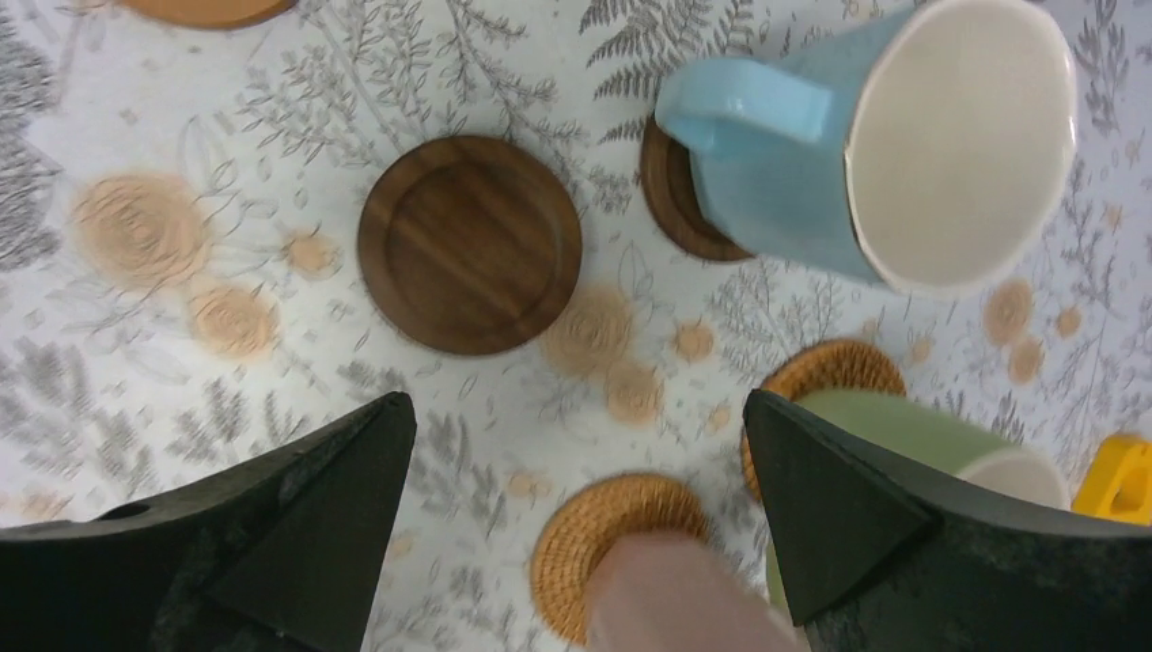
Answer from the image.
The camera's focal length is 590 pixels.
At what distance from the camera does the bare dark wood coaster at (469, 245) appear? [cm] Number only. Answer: 23.6
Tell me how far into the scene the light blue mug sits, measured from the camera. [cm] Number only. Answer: 20.9
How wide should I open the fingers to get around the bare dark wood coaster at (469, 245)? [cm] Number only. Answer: 8.8
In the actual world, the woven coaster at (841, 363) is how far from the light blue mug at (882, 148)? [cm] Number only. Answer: 13.3
